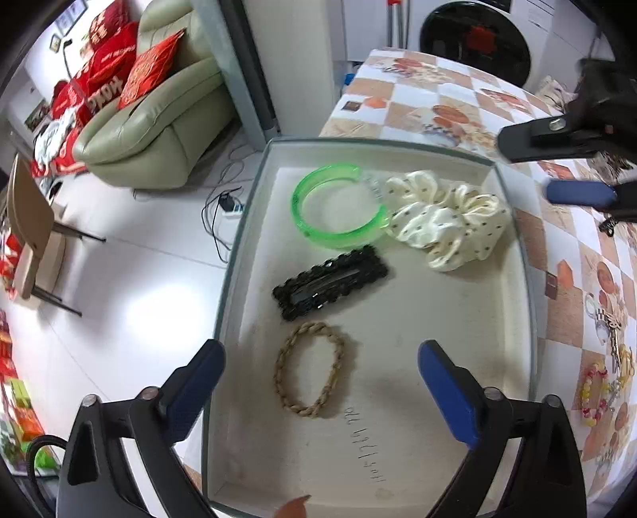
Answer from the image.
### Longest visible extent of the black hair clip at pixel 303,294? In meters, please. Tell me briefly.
0.078 m or so.

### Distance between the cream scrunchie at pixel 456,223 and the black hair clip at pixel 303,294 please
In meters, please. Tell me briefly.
roughly 0.115 m

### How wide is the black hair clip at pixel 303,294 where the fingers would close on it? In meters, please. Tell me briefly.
Around 0.026 m across.

